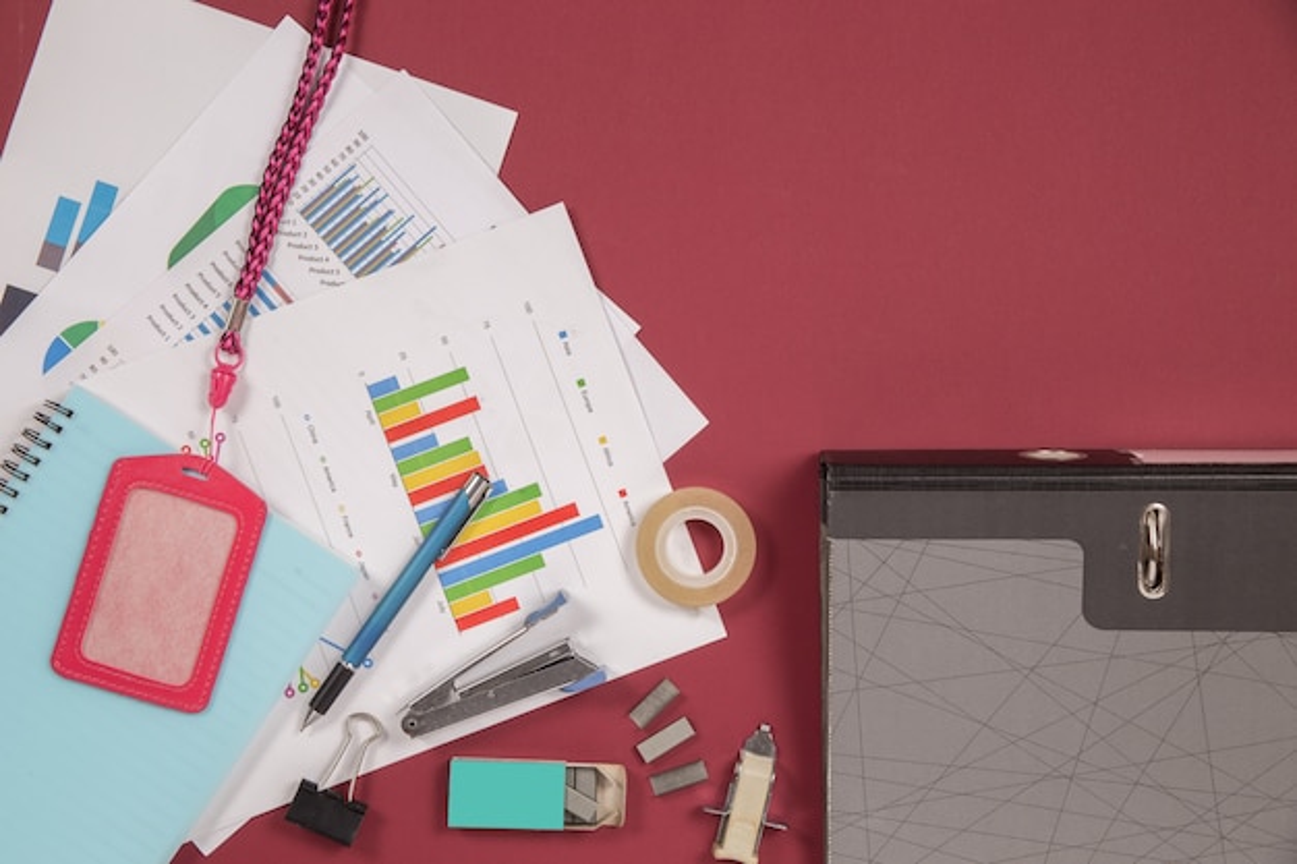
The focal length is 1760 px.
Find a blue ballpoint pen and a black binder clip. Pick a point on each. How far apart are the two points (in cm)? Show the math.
Blue ballpoint pen: pixel (400, 593), depth ≈ 78.6 cm
Black binder clip: pixel (328, 800), depth ≈ 79.7 cm
Difference across the image ≈ 10.1 cm
Depth difference = 79.7 − 78.6 = 1.1 cm
Distance = √(difference across the image² + depth difference²) = √(10.1² + 1.1²) = 10.2 cm
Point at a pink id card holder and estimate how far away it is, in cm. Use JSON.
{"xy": [160, 581], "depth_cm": 78.2}
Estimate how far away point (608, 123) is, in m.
0.786
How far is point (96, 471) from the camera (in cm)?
78.3
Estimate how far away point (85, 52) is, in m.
0.783
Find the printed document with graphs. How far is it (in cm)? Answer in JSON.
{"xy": [413, 444], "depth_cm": 79.6}
